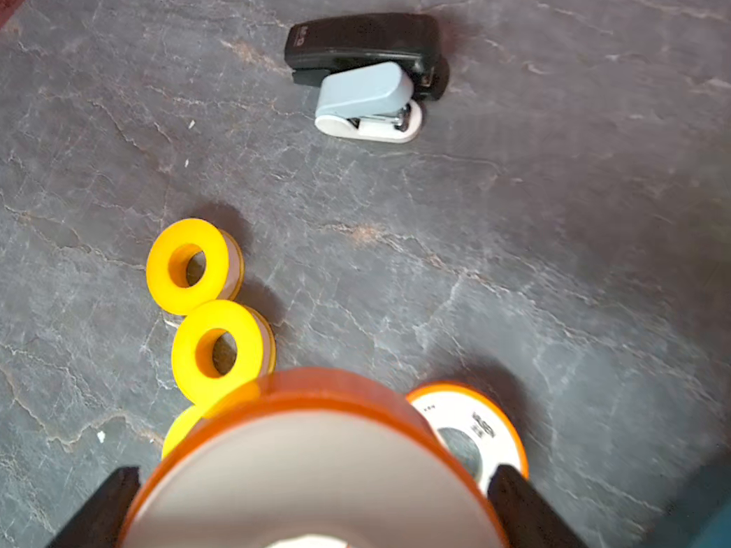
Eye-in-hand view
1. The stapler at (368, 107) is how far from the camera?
27.5 cm
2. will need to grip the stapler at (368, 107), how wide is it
6.4 cm
